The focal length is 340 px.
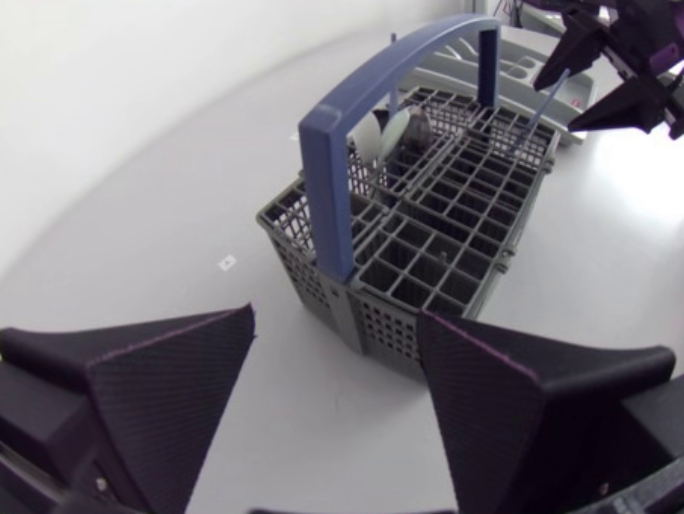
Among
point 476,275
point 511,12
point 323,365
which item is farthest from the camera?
point 511,12

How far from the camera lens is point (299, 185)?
9.33 inches

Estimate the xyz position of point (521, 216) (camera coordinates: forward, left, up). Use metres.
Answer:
(0.203, -0.118, 0.025)

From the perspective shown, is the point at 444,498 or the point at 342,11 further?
the point at 342,11

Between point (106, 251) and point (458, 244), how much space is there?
0.450 meters

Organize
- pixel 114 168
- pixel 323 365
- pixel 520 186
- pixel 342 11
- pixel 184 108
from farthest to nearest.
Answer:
pixel 342 11 → pixel 184 108 → pixel 114 168 → pixel 323 365 → pixel 520 186

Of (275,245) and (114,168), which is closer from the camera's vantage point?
(275,245)

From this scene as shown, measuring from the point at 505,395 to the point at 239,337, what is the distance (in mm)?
77

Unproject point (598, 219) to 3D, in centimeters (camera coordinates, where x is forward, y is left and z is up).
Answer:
(31.9, -30.1, 3.7)

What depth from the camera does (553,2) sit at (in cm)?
87.5

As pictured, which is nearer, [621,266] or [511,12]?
[621,266]

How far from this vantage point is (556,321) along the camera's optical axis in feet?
0.866

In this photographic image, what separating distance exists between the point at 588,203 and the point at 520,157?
0.660 feet

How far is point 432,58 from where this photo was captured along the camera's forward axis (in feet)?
1.674

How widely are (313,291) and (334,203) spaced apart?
115mm

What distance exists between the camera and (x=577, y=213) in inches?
12.96

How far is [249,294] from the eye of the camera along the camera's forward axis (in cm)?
33.0

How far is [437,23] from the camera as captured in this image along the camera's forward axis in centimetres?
16.8

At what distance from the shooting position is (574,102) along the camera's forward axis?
0.465 metres

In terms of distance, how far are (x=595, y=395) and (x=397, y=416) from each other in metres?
0.233

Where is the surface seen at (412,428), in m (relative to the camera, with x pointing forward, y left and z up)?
(0.236, -0.053, -0.133)

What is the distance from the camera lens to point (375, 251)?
0.646ft

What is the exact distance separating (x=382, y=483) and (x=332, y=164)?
0.223 metres
